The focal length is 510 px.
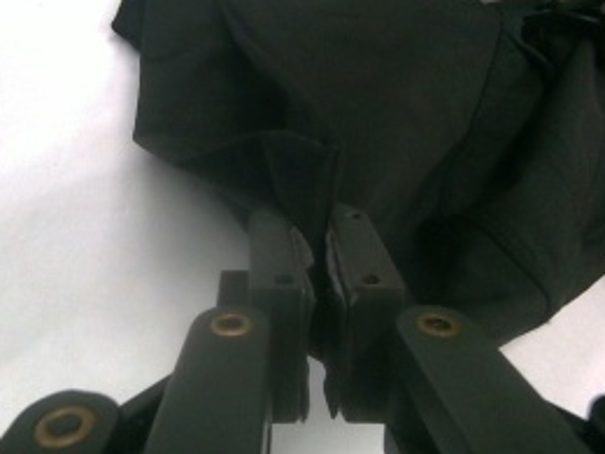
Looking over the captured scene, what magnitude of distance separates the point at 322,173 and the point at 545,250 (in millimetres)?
113

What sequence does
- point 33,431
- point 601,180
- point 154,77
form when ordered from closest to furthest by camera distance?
point 33,431, point 154,77, point 601,180

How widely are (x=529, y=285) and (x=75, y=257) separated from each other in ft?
0.499

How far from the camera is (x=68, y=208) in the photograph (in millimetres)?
146

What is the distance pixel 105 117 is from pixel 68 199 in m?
0.033

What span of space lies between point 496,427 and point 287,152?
0.257ft

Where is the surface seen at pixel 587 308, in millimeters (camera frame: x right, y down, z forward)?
(128, 37, 241)

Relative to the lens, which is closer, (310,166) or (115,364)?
(310,166)

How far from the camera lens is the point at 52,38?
164 millimetres

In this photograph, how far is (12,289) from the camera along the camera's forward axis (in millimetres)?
132

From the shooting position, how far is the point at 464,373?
6.4 centimetres

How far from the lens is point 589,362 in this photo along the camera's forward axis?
0.229 meters

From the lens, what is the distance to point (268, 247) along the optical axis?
93mm

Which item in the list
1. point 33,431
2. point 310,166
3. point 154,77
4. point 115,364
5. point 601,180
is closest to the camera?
point 33,431

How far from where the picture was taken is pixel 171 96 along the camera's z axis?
0.170 meters

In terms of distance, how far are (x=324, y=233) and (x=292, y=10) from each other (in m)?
0.128

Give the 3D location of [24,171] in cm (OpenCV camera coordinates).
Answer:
(-8.4, -1.7, 14.4)

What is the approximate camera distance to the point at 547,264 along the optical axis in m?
0.189

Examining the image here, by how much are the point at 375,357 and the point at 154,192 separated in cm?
10.6

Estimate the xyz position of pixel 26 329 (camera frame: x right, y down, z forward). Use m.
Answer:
(-0.074, 0.028, 0.130)

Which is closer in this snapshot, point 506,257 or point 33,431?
point 33,431

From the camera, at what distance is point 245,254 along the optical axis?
0.169m

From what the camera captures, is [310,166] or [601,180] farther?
[601,180]
